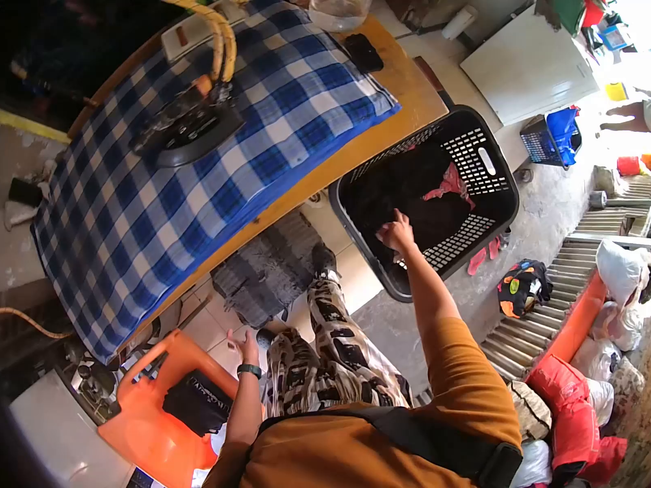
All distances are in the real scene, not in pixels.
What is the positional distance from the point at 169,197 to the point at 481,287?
1576 mm

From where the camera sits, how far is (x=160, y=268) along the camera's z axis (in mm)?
432

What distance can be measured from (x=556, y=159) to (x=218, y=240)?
6.206 feet

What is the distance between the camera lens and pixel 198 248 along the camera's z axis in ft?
1.465

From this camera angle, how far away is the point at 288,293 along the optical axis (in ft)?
3.918

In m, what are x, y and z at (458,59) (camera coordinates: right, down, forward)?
(0.806, -1.177, 1.100)

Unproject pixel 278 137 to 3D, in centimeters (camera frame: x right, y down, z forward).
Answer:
(-9.1, -19.4, 42.9)

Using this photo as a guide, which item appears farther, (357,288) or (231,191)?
(357,288)

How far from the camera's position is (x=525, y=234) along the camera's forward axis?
1.293 m

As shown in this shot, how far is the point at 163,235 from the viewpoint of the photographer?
0.426 meters

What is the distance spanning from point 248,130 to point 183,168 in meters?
0.149

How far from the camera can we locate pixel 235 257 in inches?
45.63

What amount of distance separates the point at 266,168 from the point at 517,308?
149.3 cm

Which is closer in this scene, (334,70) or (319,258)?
(334,70)

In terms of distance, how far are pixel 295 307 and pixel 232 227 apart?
2.734 ft

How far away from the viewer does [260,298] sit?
3.844 ft

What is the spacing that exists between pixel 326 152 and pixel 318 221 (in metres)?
0.706

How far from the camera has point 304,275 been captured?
119.6 centimetres

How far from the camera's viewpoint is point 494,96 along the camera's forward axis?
109.4 cm

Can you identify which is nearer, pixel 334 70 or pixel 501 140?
pixel 334 70

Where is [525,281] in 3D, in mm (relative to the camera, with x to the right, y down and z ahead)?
(1202, 242, 1155)
